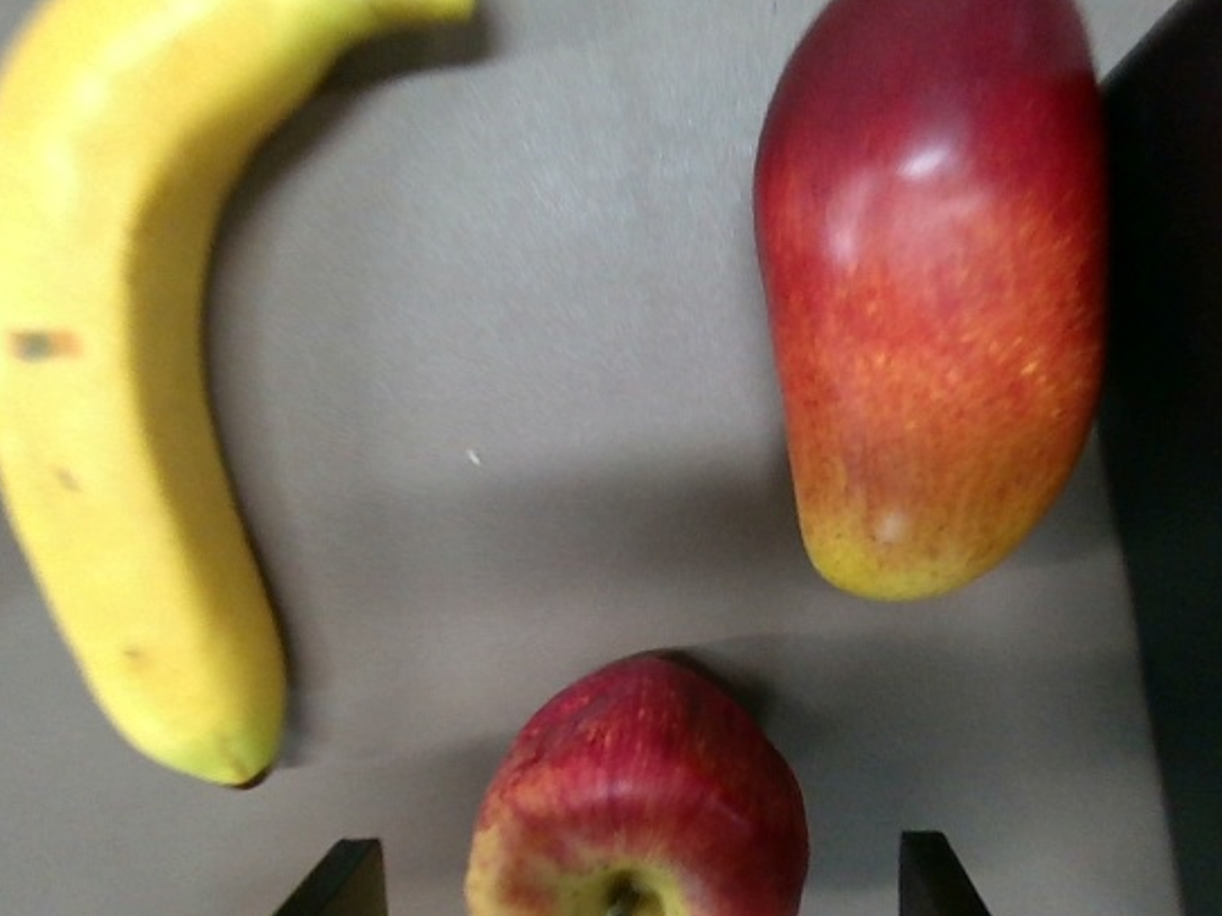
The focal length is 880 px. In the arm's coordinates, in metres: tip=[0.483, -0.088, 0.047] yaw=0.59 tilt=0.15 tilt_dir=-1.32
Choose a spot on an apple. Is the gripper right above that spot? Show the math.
Apple: pixel (638, 851)
Spot straight below the gripper: (647, 855)
Error right in the image ≈ -0.001 m
Error up in the image ≈ 0.002 m
Image right, in the arm's axes = (cos(yaw), sin(yaw)) = (cos(0.59), sin(0.59)) = (0.831, 0.556)
Image up, in the arm's axes = (-sin(yaw), cos(yaw)) = (-0.556, 0.831)
Move = error right × image right + error up × image up = -0.001 × (0.831, 0.556) + 0.002 × (-0.556, 0.831) = (-0.002, 0.001) m
Goal = tip + move = (0.483, -0.088) + (-0.002, 0.001) = (0.481, -0.087) m
Length of the move = √((-0.002)² + 0.001²) = 0.002 m
Lined up (within 0.02 m)? 0.002 < 0.02, so yes
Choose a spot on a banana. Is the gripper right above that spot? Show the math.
Banana: pixel (133, 100)
Spot straight below the gripper: (647, 855)
Error right in the image ≈ -0.094 m
Error up in the image ≈ 0.141 m
Image right, in the arm's axes = (cos(yaw), sin(yaw)) = (cos(0.59), sin(0.59)) = (0.831, 0.556)
Image up, in the arm's axes = (-sin(yaw), cos(yaw)) = (-0.556, 0.831)
Move = error right × image right + error up × image up = -0.094 × (0.831, 0.556) + 0.141 × (-0.556, 0.831) = (-0.157, 0.065) m
Goal = tip + move = (0.483, -0.088) + (-0.157, 0.065) = (0.326, -0.023) m
Length of the move = √((-0.157)² + 0.065²) = 0.170 m
Lined up (within 0.02 m)? 0.170 ≥ 0.02, so no
